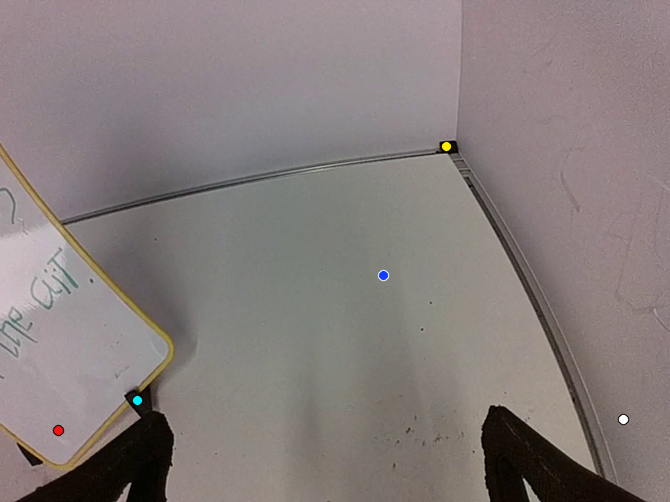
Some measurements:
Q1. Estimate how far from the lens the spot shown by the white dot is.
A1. 0.201m

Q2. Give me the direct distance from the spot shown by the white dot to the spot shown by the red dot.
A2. 0.510m

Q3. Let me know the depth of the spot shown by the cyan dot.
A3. 0.292m

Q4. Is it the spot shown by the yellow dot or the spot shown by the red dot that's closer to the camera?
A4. The spot shown by the red dot

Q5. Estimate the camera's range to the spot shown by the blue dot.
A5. 0.393m

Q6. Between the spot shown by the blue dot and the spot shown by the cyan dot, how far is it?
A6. 0.286m

